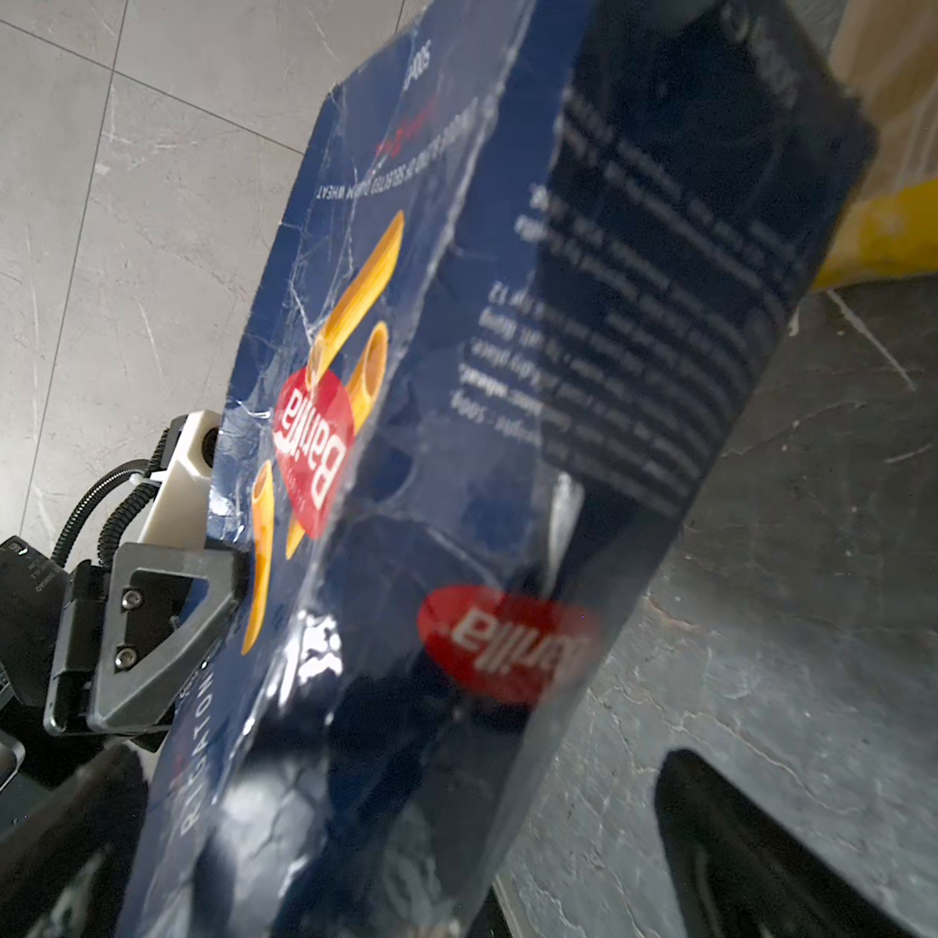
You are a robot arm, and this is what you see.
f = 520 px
To reach the wide Barilla box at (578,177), the hand has to go right.
In the camera picture, the vertical way to aim at the wide Barilla box is up.
